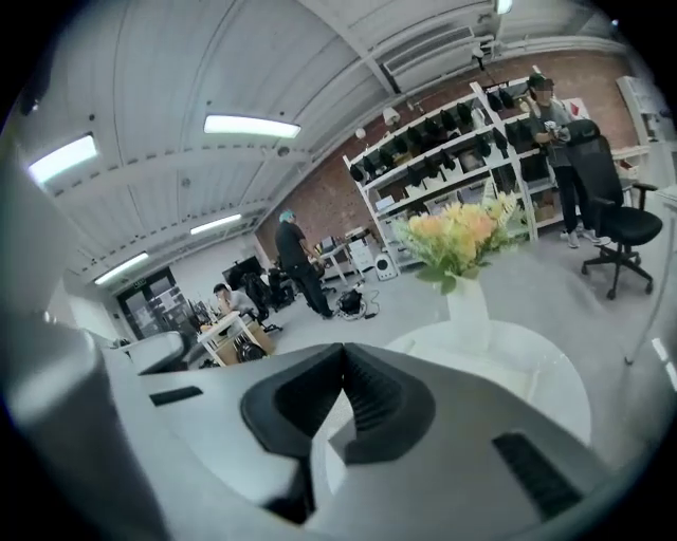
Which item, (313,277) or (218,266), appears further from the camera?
(218,266)

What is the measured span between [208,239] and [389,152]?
16.574 ft

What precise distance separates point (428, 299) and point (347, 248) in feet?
7.45

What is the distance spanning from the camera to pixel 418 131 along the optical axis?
1471 mm

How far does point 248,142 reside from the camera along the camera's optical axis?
1824mm

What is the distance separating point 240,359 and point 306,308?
5.451 ft

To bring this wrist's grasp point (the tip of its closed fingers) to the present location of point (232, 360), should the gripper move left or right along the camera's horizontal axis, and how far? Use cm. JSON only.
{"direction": "left", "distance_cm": 136.3}

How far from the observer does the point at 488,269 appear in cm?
140.6

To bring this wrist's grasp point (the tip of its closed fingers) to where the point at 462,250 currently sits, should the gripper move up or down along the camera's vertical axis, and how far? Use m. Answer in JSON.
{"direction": "up", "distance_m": 0.072}

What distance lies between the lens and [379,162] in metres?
2.00

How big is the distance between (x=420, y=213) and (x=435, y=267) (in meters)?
2.21

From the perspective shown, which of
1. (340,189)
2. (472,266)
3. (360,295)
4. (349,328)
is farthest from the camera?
(340,189)

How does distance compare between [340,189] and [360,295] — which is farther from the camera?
[340,189]

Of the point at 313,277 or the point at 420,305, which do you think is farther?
the point at 313,277

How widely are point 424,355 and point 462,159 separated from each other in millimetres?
2303

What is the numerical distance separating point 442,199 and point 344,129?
2184mm

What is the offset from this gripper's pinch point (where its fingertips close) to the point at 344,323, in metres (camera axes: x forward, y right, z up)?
(1.842, 0.022, -0.708)

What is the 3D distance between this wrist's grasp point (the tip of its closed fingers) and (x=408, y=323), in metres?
1.52

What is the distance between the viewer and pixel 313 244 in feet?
13.55

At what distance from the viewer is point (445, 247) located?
195 millimetres

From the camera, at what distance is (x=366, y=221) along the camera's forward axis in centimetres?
308.1

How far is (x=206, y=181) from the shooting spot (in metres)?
2.01

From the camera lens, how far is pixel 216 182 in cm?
220.9

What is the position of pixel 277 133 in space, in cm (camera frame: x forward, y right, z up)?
(157.3, -82.8, 165.7)

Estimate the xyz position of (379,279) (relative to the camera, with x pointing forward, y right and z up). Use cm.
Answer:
(261.7, 60.8, -25.2)

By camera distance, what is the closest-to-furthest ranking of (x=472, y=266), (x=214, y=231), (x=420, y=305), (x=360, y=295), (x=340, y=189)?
1. (x=472, y=266)
2. (x=420, y=305)
3. (x=360, y=295)
4. (x=340, y=189)
5. (x=214, y=231)

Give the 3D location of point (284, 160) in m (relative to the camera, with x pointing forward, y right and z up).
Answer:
(2.557, -1.114, 1.971)
